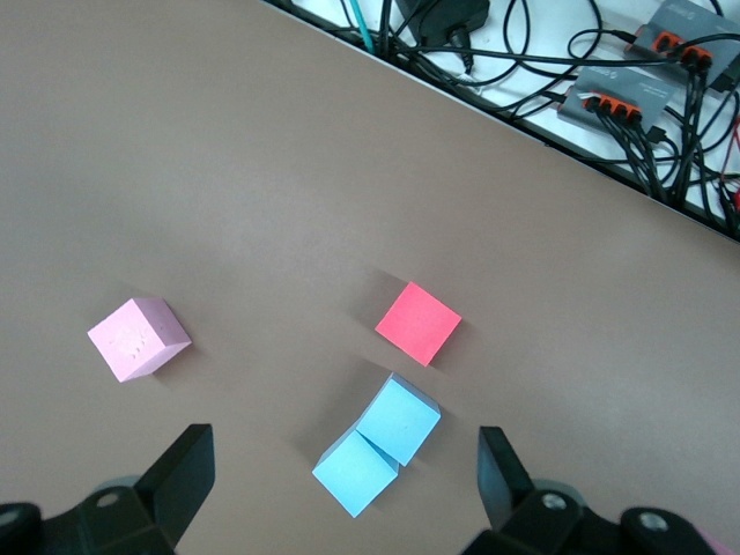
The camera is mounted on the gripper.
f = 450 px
If a tool sweeps the light blue block at x=399, y=419 leftward in the camera image, does the light blue block at x=399, y=419 get closer to the pink block at x=142, y=334? yes
A box must be placed so both the pink block at x=142, y=334 and the light blue block at x=399, y=419 are to its right in the image. Which one should it sit just beside, the pink block at x=142, y=334 or the light blue block at x=399, y=419? the pink block
Suppose you tipped the photo onto its side so its top edge faced right. Which of the light blue block at x=399, y=419 or the pink block at x=142, y=334 would sit nearer the left edge? the light blue block
